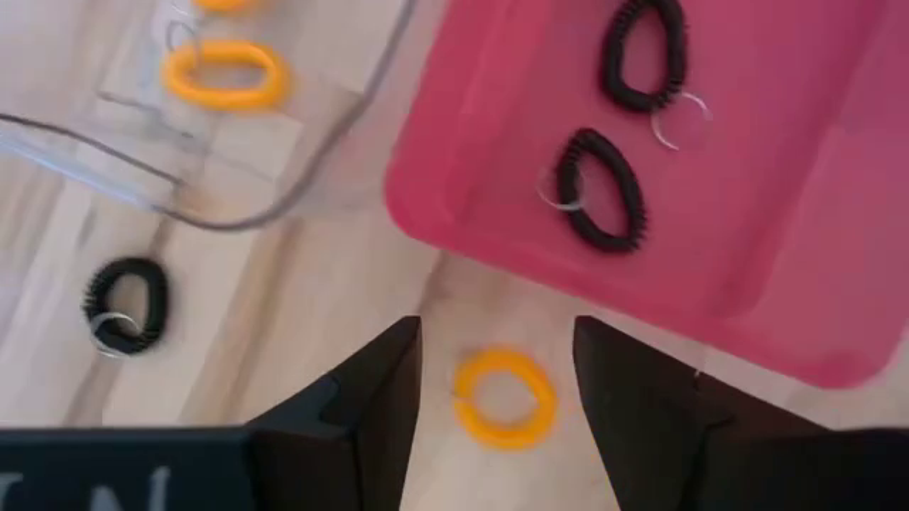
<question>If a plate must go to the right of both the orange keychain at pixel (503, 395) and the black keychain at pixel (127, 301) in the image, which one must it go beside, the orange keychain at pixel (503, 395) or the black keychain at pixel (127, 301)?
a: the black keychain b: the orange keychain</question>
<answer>b</answer>
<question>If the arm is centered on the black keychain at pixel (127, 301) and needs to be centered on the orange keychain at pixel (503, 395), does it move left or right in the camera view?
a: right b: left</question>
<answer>a</answer>
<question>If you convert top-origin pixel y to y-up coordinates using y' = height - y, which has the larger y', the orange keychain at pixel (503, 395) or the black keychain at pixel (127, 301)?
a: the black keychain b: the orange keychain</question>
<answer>a</answer>
